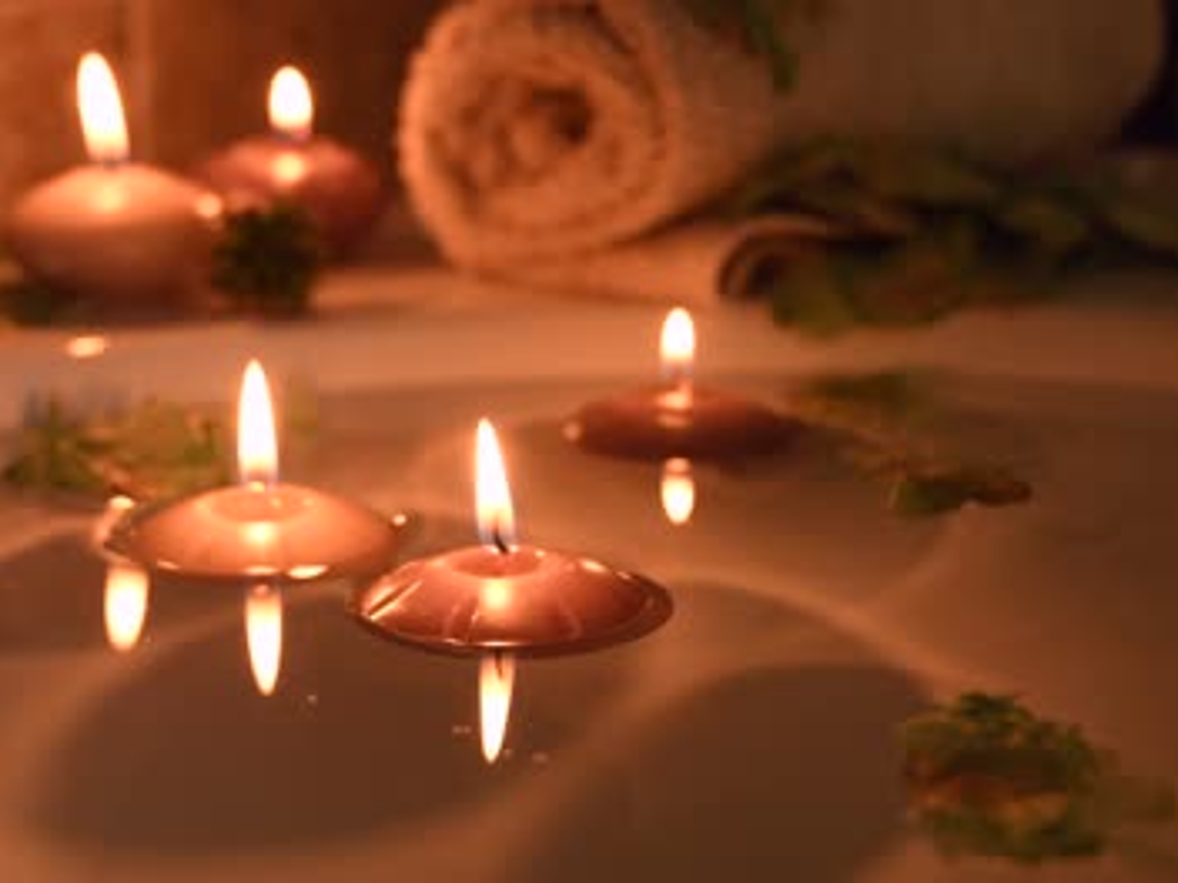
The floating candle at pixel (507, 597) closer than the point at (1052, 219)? Yes
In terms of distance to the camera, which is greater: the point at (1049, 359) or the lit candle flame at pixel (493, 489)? The point at (1049, 359) is the more distant one.
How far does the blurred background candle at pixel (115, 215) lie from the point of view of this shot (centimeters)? It's about 66.5 cm away.
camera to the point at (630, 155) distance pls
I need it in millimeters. Close to 667 mm.
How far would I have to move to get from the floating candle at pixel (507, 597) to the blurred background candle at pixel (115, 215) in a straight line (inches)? Around 7.8 in.
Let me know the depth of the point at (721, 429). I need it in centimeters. 58.7 cm or so.
